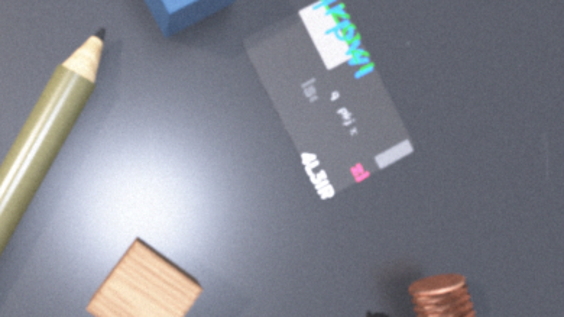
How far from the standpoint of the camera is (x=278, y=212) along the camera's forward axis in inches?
11.28

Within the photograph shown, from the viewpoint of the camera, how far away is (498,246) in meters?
0.312

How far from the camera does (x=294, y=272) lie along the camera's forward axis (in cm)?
28.7

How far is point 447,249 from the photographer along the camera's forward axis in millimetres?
306

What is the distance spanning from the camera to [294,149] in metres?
0.290

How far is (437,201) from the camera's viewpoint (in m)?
0.306

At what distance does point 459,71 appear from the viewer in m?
0.312

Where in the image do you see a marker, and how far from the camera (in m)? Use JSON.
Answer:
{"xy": [16, 181], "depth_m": 0.242}

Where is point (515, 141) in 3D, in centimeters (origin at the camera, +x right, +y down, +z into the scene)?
(11.7, -0.8, 31.7)

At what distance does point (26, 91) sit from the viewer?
26.2cm

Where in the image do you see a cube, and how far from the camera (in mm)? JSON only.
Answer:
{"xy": [145, 297], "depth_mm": 237}

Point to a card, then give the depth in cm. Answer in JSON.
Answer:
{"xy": [329, 96], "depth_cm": 29.4}

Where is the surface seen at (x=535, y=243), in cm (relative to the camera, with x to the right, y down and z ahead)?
(12.8, 4.4, 31.7)
